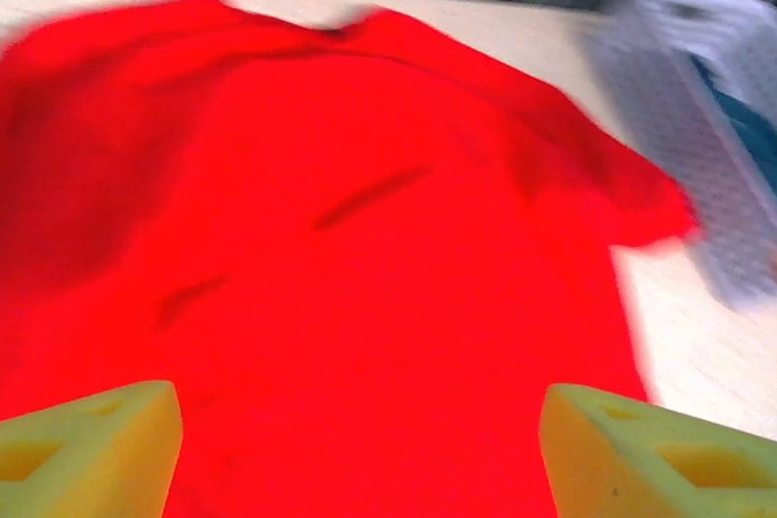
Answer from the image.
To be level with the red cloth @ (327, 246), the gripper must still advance 22 cm.
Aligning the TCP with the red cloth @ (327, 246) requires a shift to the left.
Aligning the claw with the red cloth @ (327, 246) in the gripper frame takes 2 cm left and 10 cm down.
